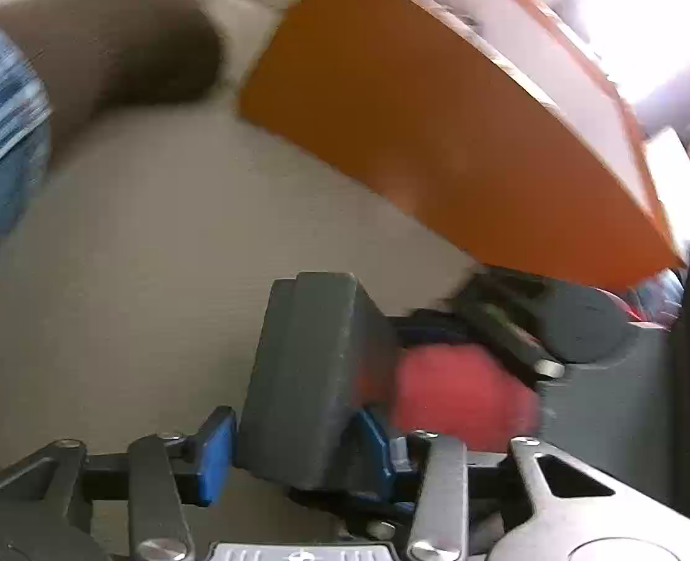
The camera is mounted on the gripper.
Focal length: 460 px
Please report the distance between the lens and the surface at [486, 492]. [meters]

0.092 meters.

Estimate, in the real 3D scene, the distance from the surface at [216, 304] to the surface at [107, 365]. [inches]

2.2 inches.

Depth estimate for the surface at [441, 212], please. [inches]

11.5 inches.

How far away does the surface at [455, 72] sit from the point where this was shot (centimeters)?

21.4 centimeters.

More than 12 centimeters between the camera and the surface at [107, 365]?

Yep.

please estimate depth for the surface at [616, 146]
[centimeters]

34.5 centimeters.

